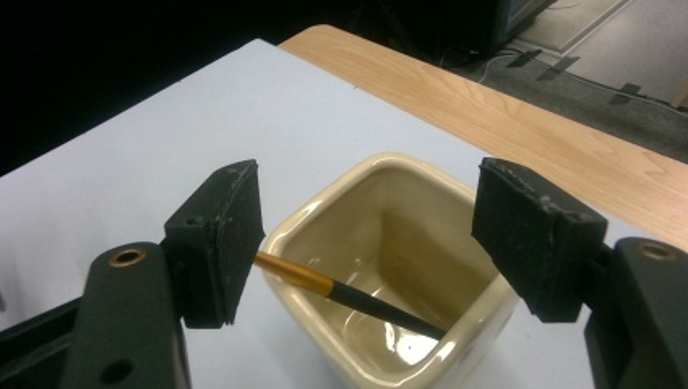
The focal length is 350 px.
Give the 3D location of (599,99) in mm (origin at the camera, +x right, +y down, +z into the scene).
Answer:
(938, -347, 1281)

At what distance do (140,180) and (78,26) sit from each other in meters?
0.311

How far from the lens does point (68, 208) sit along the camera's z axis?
33.1cm

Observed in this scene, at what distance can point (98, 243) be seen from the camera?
11.74 inches

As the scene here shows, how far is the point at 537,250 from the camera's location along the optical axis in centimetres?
7.8

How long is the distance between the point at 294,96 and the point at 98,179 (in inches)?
8.54

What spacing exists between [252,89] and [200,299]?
373 mm

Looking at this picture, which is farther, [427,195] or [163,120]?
[163,120]

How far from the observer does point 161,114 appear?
0.408 metres

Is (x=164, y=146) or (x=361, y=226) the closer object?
(x=361, y=226)

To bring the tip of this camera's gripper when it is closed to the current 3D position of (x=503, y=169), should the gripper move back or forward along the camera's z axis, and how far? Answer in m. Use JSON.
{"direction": "back", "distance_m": 0.019}

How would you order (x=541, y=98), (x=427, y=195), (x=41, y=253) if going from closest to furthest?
(x=427, y=195) < (x=41, y=253) < (x=541, y=98)

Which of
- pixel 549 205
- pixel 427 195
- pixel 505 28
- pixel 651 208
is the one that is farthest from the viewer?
pixel 505 28

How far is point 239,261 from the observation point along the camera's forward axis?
85 millimetres

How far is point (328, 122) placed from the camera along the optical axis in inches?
13.90

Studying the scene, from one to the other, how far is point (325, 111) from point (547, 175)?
8.45 inches

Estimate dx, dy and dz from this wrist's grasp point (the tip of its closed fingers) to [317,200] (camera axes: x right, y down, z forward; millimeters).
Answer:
(-20, -4, 37)

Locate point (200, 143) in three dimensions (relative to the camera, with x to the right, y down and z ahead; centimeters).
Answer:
(-14.8, -5.3, 36.4)

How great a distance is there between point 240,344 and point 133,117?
319 millimetres

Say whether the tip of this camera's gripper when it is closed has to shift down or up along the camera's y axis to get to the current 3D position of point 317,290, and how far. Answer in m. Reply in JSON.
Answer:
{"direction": "down", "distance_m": 0.028}

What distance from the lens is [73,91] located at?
0.502 metres

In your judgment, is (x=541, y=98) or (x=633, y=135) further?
(x=541, y=98)

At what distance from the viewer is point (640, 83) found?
51.23 inches

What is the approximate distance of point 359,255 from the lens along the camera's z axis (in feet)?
0.652

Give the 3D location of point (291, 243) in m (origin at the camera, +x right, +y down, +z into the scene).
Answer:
(-0.021, 0.020, 0.143)

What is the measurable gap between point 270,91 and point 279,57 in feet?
0.233

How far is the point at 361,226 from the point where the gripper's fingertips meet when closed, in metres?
0.069
